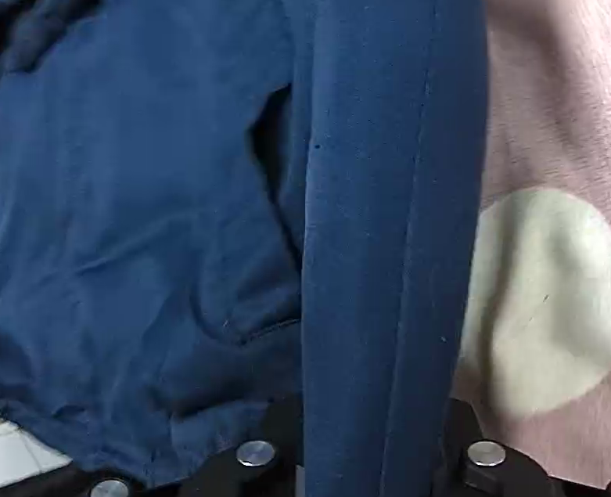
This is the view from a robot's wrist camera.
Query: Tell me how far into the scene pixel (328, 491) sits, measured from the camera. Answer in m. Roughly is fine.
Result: ~0.08 metres
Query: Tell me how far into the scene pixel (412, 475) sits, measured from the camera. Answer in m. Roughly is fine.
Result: ~0.08 metres
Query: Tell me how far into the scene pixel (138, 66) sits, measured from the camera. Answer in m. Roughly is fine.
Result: ~0.25 metres
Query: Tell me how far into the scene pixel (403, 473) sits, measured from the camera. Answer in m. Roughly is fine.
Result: ~0.08 metres
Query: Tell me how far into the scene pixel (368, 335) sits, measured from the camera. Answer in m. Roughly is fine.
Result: ~0.08 metres
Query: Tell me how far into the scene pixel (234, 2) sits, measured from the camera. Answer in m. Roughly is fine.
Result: ~0.20 metres
